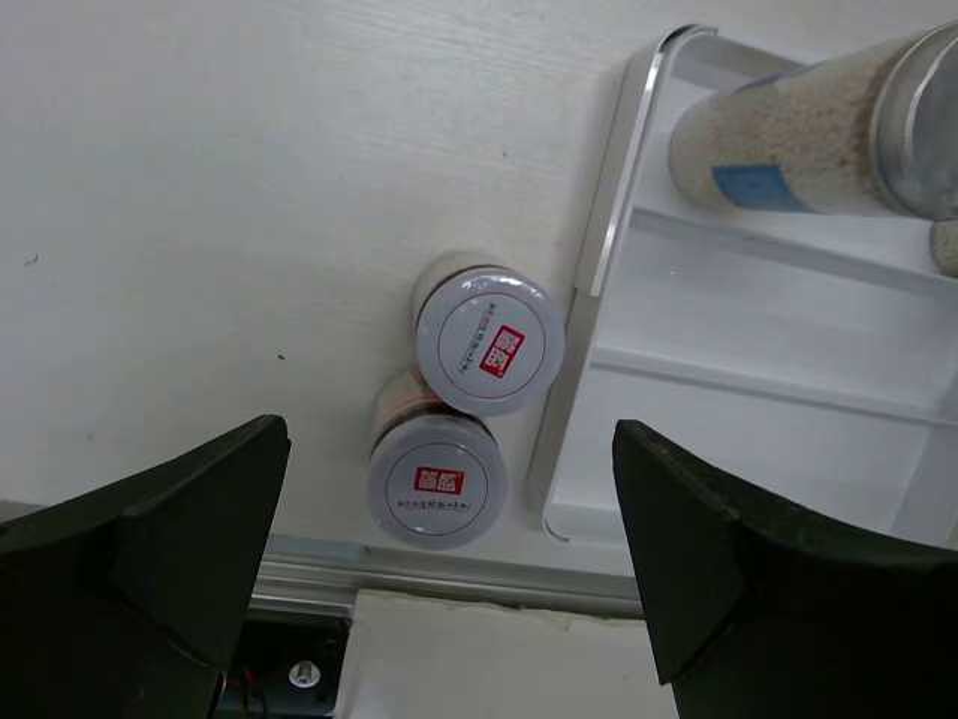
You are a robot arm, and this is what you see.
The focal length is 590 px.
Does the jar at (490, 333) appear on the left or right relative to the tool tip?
right
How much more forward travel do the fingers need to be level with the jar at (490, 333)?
8.0 centimetres
